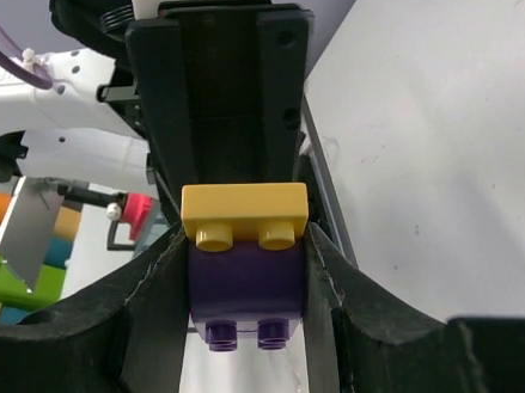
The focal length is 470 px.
The yellow brick located at column 268, row 213: how long in cm? Reply in plain English.
Answer:
At its longest, the yellow brick located at column 268, row 213 measures roughly 3 cm.
How far is the purple lego located at column 246, row 288 to the yellow brick located at column 268, row 213 in cm? Reply in plain English.
Answer:
The estimated distance from the yellow brick located at column 268, row 213 to the purple lego located at column 246, row 288 is 2 cm.
Need depth of the purple lego located at column 246, row 288 from the camera. Measure in cm. Reply in plain English.
Answer:
In camera coordinates, the purple lego located at column 246, row 288 has a depth of 12 cm.
